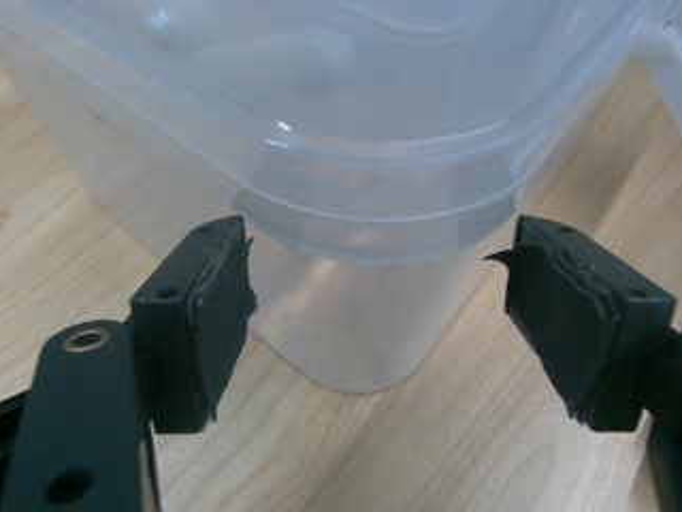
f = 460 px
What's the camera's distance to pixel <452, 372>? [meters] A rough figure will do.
0.16 meters
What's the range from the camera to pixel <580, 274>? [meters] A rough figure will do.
0.08 meters
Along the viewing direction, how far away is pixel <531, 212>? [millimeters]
205 millimeters
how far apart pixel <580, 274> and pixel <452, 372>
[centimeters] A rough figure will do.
9 centimeters
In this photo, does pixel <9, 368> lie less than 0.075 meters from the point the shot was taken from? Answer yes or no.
No
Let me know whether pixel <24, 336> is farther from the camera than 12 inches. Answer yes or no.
No
